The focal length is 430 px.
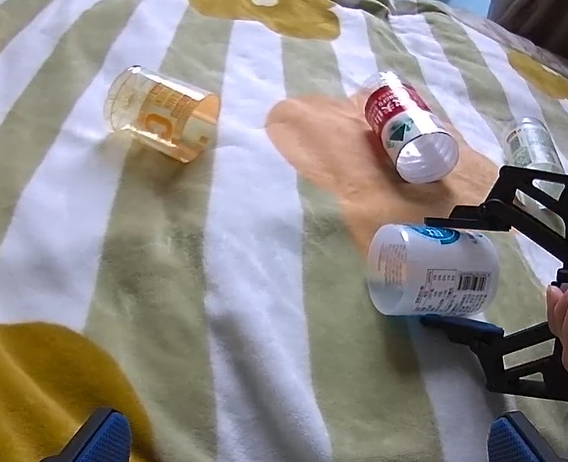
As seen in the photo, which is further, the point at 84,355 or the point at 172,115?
the point at 172,115

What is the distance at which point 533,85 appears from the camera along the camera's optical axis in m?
0.62

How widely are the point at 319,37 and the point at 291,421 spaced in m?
0.52

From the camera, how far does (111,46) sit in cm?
44.1

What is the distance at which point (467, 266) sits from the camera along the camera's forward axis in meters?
0.24

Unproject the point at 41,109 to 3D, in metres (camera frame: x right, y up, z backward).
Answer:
(-0.225, 0.120, -0.343)

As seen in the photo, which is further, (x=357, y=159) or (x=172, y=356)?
(x=357, y=159)

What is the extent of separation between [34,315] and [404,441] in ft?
0.72

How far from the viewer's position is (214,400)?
20.3 centimetres

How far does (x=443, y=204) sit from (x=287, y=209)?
0.15 m

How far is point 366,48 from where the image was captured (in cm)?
58.5

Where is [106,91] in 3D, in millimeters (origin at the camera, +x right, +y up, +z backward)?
(-174, 141, -381)

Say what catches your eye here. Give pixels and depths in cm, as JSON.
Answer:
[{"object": "white cup", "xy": [433, 277], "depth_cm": 23.7}]

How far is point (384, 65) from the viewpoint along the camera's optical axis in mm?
560

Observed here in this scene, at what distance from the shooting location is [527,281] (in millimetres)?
313

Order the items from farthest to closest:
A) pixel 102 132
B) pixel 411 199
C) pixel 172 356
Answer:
pixel 411 199 → pixel 102 132 → pixel 172 356

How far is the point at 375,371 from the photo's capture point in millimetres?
237

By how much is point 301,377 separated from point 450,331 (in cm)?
10.5
